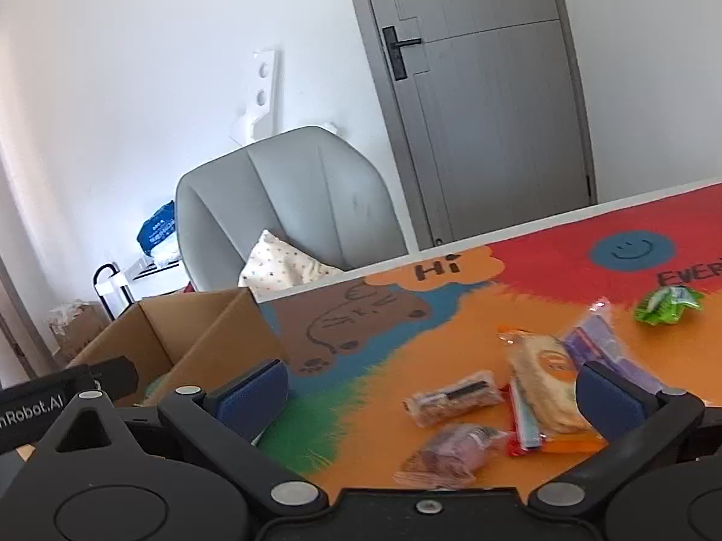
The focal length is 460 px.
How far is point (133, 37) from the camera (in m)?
1.545
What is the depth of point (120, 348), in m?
0.339
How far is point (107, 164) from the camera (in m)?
1.761
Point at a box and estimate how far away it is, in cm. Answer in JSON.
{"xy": [161, 342], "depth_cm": 38.7}
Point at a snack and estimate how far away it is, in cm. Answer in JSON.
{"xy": [478, 389], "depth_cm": 29.3}
